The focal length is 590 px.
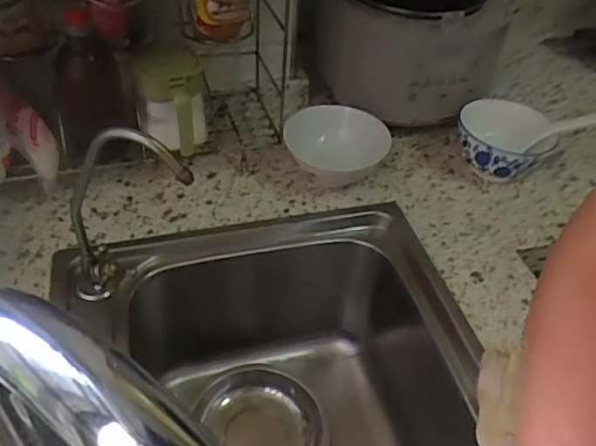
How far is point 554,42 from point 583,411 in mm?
939

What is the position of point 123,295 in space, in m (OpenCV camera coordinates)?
(-0.180, 0.075, 0.604)

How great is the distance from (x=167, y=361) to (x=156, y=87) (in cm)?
32.6

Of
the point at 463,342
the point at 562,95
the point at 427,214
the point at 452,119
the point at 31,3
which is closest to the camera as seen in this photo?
the point at 463,342

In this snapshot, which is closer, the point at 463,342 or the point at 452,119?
the point at 463,342

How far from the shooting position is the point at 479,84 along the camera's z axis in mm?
798

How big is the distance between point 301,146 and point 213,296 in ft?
0.715

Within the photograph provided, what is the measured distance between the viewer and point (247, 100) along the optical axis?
2.724ft

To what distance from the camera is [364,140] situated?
2.507 feet

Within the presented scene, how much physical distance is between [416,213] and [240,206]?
0.708ft

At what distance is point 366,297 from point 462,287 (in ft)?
0.535

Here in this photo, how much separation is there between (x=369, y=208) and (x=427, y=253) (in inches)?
3.48

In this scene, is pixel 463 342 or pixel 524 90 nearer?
pixel 463 342

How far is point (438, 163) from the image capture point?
0.799m

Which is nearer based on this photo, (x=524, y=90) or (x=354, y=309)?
(x=354, y=309)

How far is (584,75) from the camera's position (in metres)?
1.020

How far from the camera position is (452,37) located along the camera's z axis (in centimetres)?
75.5

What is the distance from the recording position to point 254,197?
72.1 cm

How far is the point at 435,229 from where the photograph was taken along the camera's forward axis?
2.292 feet

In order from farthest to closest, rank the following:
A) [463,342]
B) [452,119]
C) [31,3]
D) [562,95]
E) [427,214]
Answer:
[562,95] > [452,119] > [427,214] > [31,3] > [463,342]

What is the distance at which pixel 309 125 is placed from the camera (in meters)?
0.751

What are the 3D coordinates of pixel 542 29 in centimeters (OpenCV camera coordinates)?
(46.7, -37.1, 112.3)

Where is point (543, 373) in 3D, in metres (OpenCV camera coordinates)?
(0.144, 0.088, 0.345)
